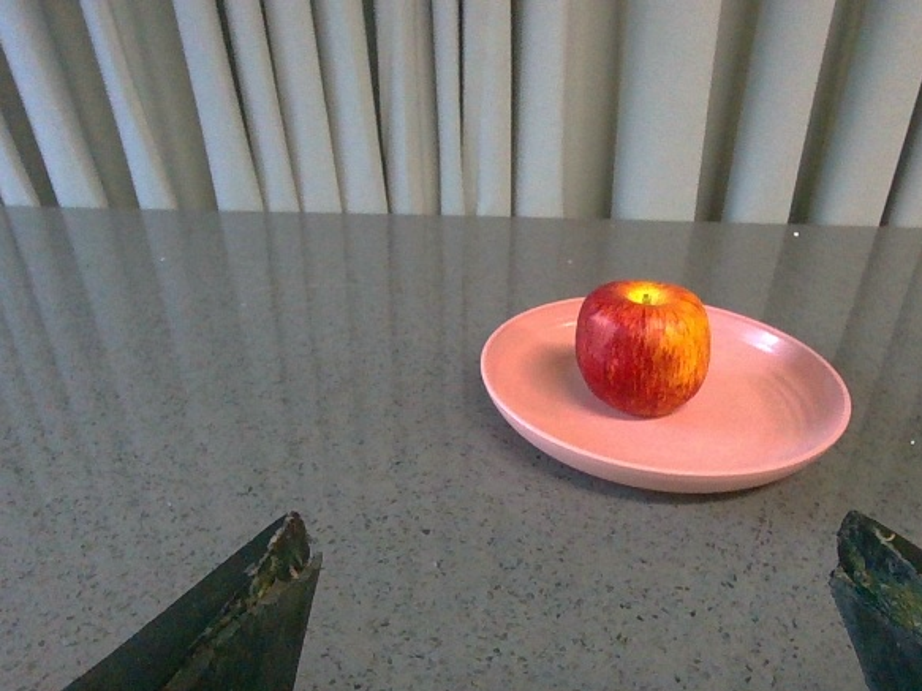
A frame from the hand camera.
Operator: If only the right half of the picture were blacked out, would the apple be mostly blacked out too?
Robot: yes
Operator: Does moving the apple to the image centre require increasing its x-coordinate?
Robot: no
